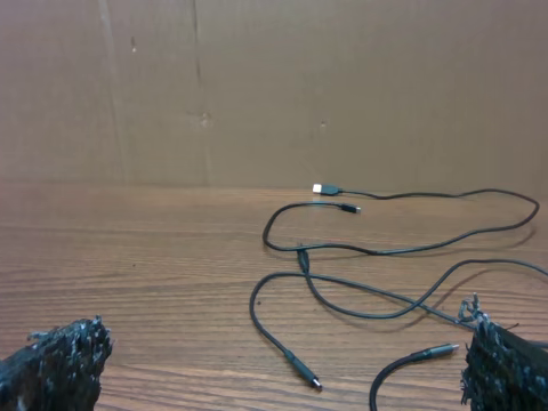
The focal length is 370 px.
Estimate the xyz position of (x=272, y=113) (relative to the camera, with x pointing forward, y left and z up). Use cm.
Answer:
(59.1, 0.2, 14.7)

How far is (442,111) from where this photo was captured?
561mm

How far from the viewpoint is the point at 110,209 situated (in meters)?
0.57

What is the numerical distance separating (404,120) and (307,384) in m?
0.43

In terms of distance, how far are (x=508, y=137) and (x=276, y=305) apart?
1.526 ft

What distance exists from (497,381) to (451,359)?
0.27 meters

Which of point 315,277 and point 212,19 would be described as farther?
point 212,19

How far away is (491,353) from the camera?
0.275 feet

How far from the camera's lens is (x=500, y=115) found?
1.819 ft

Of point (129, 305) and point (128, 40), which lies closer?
point (129, 305)

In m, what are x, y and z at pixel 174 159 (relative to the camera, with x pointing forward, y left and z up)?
(0.641, 0.170, 0.079)

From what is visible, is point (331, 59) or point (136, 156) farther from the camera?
point (136, 156)

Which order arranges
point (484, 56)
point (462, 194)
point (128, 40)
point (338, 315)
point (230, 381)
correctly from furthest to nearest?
point (462, 194) > point (128, 40) > point (484, 56) > point (338, 315) > point (230, 381)

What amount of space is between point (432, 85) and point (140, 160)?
19.29 inches

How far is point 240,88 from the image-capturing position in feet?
1.90

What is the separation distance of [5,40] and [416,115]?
0.65 meters

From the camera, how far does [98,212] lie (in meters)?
0.56

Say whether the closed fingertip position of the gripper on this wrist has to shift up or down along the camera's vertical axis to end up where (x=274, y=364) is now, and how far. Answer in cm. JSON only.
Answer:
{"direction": "down", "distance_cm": 9.9}

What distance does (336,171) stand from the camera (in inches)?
24.41

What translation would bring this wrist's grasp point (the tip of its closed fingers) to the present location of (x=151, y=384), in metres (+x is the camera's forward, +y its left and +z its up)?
(0.201, 0.101, -0.106)

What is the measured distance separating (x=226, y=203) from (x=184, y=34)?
0.26 metres

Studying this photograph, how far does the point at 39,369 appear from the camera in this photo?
72 millimetres

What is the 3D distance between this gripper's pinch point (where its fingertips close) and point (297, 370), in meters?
0.23

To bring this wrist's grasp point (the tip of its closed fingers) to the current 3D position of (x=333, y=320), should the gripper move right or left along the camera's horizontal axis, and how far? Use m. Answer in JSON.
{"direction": "right", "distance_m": 0.054}

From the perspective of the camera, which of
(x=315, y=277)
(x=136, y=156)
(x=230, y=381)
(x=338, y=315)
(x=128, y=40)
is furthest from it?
(x=136, y=156)

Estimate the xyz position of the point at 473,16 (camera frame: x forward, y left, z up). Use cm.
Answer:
(50.2, -28.0, 26.6)

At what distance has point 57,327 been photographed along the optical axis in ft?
1.16
